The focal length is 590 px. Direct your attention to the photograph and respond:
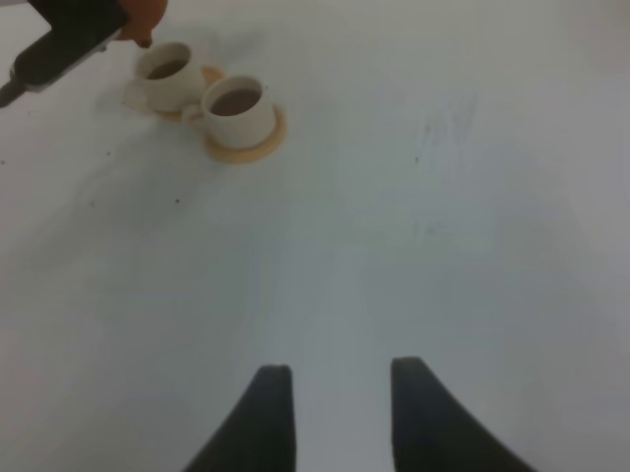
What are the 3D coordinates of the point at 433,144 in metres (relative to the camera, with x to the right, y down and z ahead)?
(0.088, -0.070, 0.435)

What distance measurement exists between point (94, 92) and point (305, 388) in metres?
0.371

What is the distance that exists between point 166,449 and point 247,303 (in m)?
0.097

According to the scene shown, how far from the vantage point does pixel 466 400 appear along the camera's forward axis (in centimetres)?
31.3

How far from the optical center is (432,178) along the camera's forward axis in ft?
1.358

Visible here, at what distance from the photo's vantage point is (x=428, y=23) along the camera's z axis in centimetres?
53.2

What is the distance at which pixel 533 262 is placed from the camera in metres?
0.358

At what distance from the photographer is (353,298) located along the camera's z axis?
364mm

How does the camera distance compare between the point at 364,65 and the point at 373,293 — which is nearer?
the point at 373,293

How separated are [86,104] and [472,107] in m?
0.341

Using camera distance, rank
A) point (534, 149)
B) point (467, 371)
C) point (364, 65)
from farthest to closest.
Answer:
point (364, 65)
point (534, 149)
point (467, 371)

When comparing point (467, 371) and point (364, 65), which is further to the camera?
point (364, 65)

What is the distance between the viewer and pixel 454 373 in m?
0.323

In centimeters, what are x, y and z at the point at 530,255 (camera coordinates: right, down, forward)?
(13.2, 0.9, 36.2)

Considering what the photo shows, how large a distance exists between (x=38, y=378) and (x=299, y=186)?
0.694ft

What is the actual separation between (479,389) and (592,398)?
0.054 m

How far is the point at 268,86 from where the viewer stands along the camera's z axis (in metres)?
0.516

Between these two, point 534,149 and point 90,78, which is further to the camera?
point 90,78

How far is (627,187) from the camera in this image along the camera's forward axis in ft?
1.249

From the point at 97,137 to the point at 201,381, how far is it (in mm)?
265

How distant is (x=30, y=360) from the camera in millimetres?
378

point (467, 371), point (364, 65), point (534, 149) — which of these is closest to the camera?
point (467, 371)

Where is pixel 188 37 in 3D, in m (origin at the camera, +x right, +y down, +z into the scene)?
(-0.122, -0.199, 0.587)
